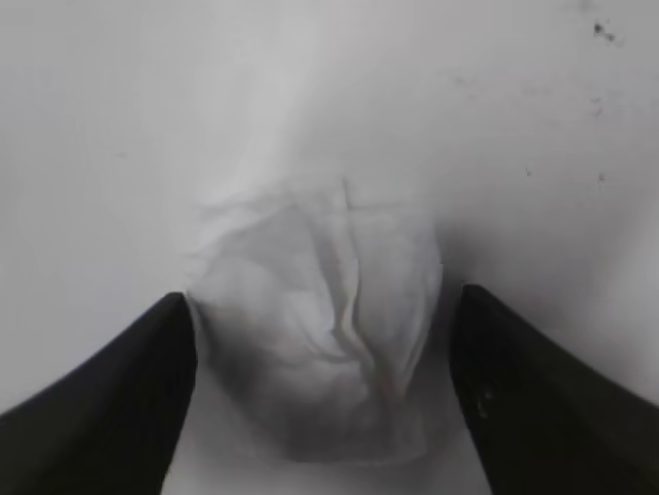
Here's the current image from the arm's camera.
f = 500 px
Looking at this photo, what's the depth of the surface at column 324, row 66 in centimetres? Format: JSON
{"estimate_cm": 9.8}

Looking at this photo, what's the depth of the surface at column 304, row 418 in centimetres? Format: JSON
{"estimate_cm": 10.9}

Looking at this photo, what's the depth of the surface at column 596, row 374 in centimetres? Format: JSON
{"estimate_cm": 8.4}

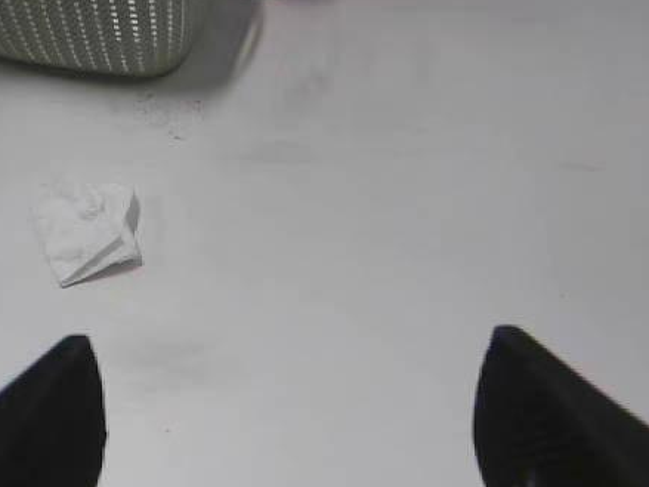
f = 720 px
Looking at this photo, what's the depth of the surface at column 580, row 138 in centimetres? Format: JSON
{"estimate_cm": 44.2}

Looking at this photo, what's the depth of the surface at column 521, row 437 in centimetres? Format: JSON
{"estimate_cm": 10.4}

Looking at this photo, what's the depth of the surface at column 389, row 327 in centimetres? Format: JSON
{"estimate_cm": 36.2}

